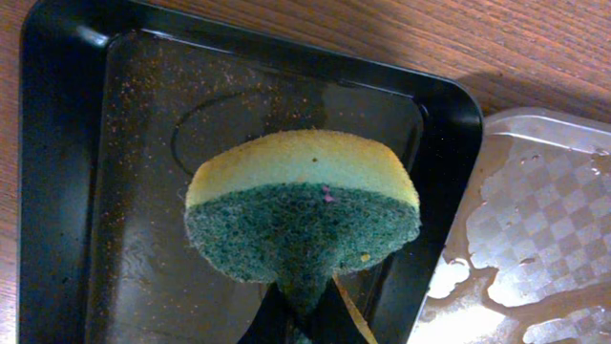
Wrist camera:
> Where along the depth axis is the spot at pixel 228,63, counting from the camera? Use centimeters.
16.0 cm
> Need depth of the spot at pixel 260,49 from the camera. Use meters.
0.148 m
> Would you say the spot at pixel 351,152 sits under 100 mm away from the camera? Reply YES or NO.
YES
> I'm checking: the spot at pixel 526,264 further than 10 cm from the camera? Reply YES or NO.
YES
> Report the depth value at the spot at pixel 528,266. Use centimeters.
19.4 cm
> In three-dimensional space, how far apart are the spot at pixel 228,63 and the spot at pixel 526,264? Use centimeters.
21.5 cm
